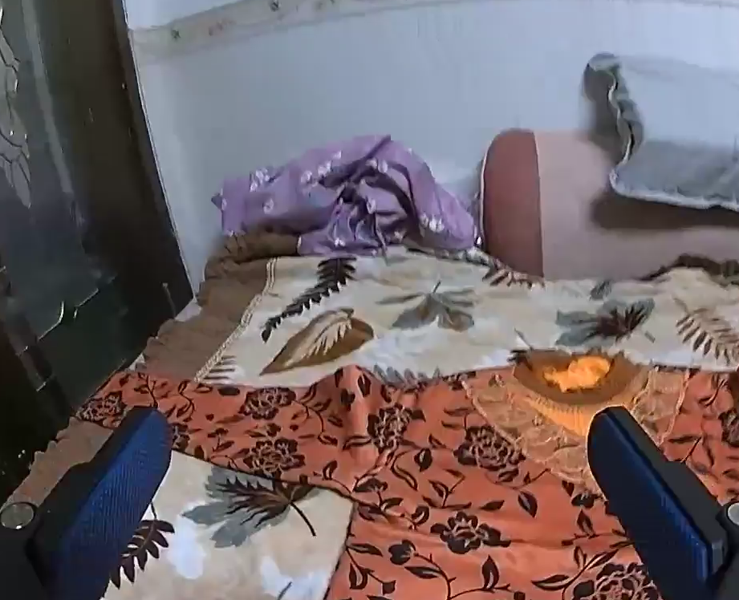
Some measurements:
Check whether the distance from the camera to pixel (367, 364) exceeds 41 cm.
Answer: yes
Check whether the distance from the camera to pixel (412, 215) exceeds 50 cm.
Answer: yes
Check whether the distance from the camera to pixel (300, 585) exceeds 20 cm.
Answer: yes
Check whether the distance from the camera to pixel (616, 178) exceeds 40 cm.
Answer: yes
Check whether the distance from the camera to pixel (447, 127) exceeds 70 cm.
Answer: yes
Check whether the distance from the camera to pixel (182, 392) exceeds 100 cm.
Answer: no
